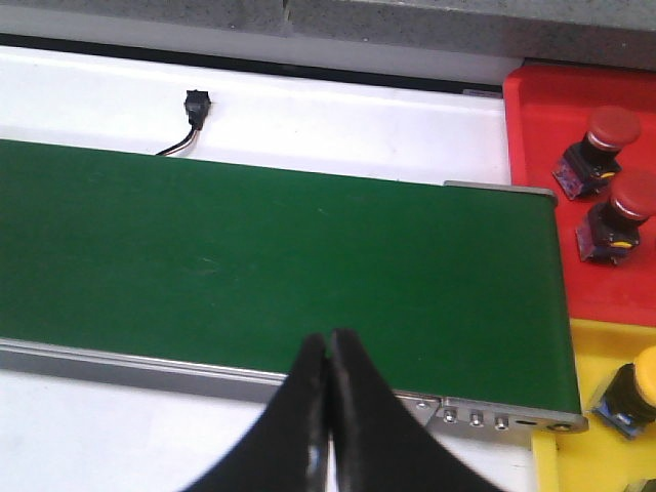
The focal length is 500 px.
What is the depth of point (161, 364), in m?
0.293
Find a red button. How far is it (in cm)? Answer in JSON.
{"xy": [613, 125], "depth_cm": 37.4}
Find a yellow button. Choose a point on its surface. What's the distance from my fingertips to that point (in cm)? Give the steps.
Where the fingertips would meet: pixel (337, 372), depth ≈ 11.7 cm
Yellow button: pixel (646, 361), depth ≈ 28.6 cm
Forward = object depth − fingertip depth = 28.6 − 11.7 = 16.9 cm
Right of the fingertips ≈ 17.7 cm
Down from the fingertips ≈ 3.9 cm
Straight-line distance = √(forward² + right² + down²) = √(16.9² + 17.7² + 3.9²) = 24.8 cm
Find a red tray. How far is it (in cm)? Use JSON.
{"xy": [549, 99], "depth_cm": 48.4}
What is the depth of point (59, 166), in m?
0.364
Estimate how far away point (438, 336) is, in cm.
29.9
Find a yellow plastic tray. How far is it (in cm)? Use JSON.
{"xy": [596, 460], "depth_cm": 32.5}
